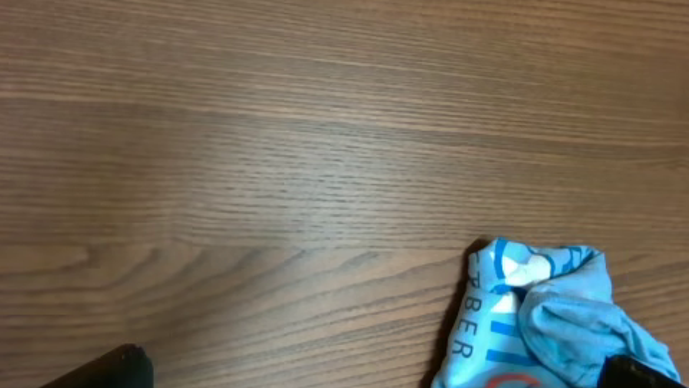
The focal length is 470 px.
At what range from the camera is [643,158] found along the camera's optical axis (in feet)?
1.327

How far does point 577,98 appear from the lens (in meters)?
0.388

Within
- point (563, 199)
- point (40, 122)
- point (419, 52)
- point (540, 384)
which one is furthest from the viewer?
point (563, 199)

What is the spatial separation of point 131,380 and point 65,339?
24.0 cm

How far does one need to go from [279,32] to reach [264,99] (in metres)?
0.048

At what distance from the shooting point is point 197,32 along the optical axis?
31.3 centimetres

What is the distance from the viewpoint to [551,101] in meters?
0.381

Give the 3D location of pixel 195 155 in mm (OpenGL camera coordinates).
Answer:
(-96, 24, -311)

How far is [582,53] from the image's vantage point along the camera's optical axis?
15.40 inches

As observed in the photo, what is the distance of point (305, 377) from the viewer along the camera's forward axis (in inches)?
12.68

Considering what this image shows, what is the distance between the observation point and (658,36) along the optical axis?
41.4 centimetres

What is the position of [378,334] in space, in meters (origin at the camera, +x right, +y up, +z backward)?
(0.025, -0.102, -0.336)

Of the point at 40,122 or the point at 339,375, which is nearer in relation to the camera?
the point at 40,122

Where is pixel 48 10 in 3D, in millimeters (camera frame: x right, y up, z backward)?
(-177, 109, -293)

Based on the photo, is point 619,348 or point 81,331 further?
point 619,348

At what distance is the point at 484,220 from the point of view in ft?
1.185

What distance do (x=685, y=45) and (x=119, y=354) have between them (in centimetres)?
52.5

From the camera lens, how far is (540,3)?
1.254ft

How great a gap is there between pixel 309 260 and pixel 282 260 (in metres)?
0.019

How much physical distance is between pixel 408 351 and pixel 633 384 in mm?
276

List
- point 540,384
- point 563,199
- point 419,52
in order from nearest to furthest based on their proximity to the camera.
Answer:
point 540,384
point 419,52
point 563,199
